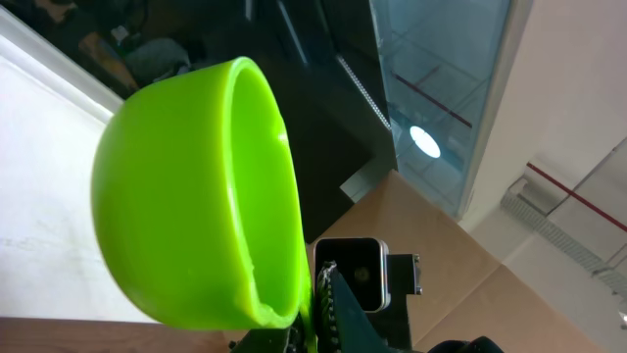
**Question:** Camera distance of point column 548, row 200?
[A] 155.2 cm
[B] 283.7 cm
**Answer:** B

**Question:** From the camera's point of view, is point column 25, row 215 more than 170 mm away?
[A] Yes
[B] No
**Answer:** A

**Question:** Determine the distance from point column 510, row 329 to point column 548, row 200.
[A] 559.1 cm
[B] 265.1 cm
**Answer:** B

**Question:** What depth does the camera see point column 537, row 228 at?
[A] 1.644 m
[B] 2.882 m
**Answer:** B

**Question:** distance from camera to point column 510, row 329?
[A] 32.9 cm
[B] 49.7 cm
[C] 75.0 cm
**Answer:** C

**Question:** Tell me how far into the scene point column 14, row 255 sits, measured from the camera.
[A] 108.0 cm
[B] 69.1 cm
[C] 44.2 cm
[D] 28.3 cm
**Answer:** C

